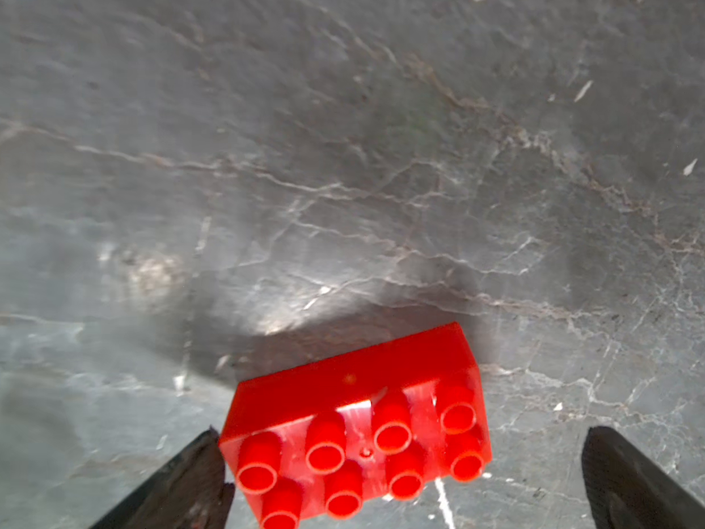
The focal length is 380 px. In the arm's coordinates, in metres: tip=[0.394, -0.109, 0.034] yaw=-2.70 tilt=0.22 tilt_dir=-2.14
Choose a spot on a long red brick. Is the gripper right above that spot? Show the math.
Long red brick: pixel (357, 429)
Where the gripper would land: (409, 460)
Offset right in the picture ~ -0.013 m
Offset up in the picture ~ 0.008 m
Picture right, in the arm's axes = (cos(yaw), sin(yaw)) = (cos(-2.70), sin(-2.70)) = (-0.904, -0.427)
Picture up, in the arm's axes = (-sin(yaw), cos(yaw)) = (0.427, -0.904)
Move = offset right * picture right + offset up * picture up = -0.013 * (-0.904, -0.427) + 0.008 * (0.427, -0.904) = (0.015, -0.002) m
Goal = tip + move = (0.394, -0.109) + (0.015, -0.002) = (0.409, -0.111) m
Length of the move = sqrt(0.015**2 + (-0.002)**2) = 0.015 m
Lined up (within 0.02 m)? 0.015 < 0.02, so yes
